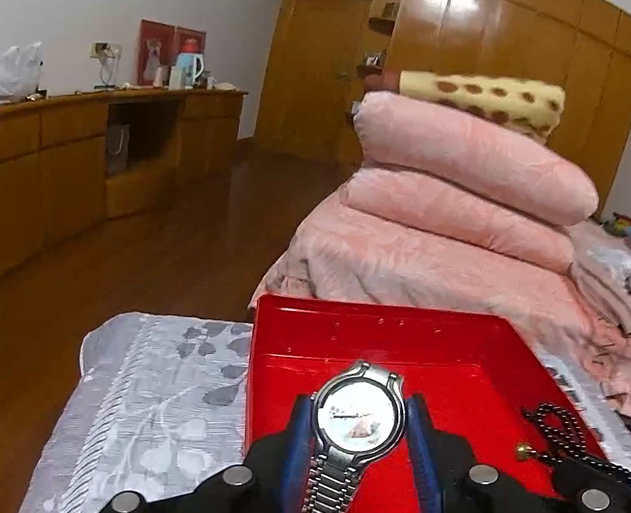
Depth-wise, of point (x=158, y=145) and point (x=361, y=510), the nearer is point (x=361, y=510).
Depth-wise, of point (x=628, y=407) and point (x=156, y=13), the nearer is point (x=628, y=407).
Depth-wise, of point (x=244, y=77) and point (x=234, y=143), the nearer is point (x=234, y=143).
